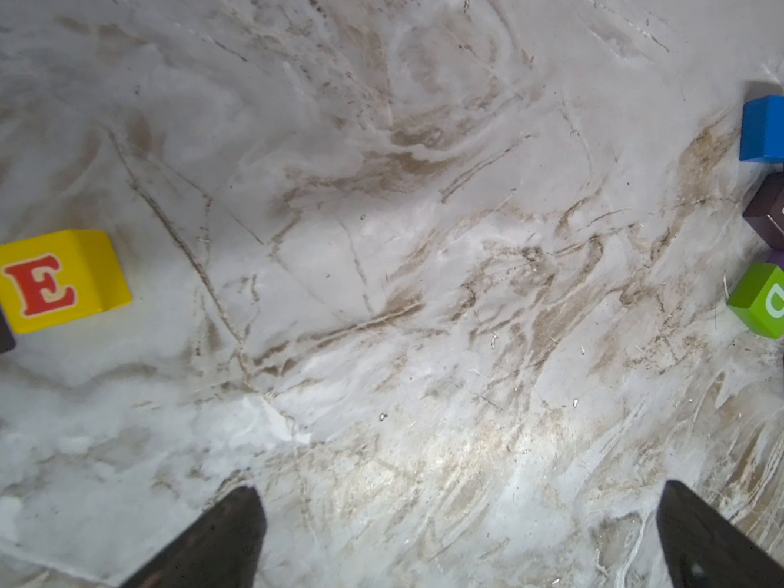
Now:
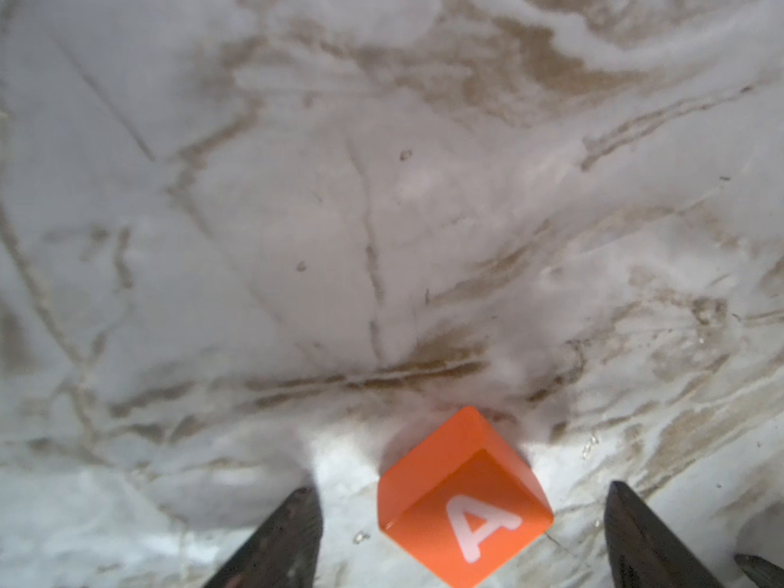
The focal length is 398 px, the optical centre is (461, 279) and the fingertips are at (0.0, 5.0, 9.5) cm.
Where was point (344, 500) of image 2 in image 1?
[369, 394]
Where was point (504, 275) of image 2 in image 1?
[420, 259]
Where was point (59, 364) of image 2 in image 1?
[231, 343]
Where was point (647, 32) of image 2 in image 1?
[452, 141]
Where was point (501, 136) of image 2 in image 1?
[402, 198]
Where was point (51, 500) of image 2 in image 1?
[231, 415]
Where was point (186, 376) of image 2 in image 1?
[285, 338]
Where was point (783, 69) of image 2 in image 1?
[522, 137]
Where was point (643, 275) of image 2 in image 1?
[489, 243]
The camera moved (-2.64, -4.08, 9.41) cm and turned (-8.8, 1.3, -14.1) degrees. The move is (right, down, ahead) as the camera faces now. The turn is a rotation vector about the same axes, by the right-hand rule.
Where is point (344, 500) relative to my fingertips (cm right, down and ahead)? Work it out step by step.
In image 1: (369, 394)
Lens distortion: small
With the camera's turn undone = (369, 394) rotated by (8.8, -1.3, 14.1) degrees = (345, 305)
Parallax in y = 305 − 500 = -195 px
Pixels from centre = 305 − 279 = 26 px
Depth = (focal length × move down − pixels from centre × move ahead) / parallax = (398 × (-4.08) − 26 × 9.41) / (-195) = (-1623.84 − 244.66) / (-195) = -1868.5 / (-195) = 9.6 cm
Right of the camera ≈ -2.8 cm
Down from the camera ≈ 4.9 cm
From the fingertips = (right, down, depth) − fingertips = (-2.8, 4.9, 9.6) − (0.0, 5.0, 9.5) = (-2.8, -0.1, 0.1) cm
Between the fingers? maybe
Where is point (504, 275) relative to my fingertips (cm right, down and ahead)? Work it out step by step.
In image 1: (420, 259)
Lens distortion: small
With the camera's turn undone = (420, 259) rotated by (8.8, -1.3, 14.1) degrees = (424, 186)
Parallax in y = 186 − 275 = -89 px
Pixels from centre = 186 − 279 = -93 px
Depth = (focal length × move down − pixels from centre × move ahead) / parallax = (398 × (-4.08) − (-93) × 9.41) / (-89) = (-1623.84 − (-875.13)) / (-89) = -748.71 / (-89) = 8.4 cm
Right of the camera = (x − centre x) × depth / focal length = (504 − 461) × 8.4 / 398 = 0.9 cm
Down from the camera = (y − centre y) × depth / focal length = (275 − 279) × 8.4 / 398 = -0.1 cm
From the fingertips = (right, down, depth) − fingertips = (0.9, -0.1, 8.4) − (0.0, 5.0, 9.5) = (0.9, -5.1, -1.1) cm
Between the fingers? no
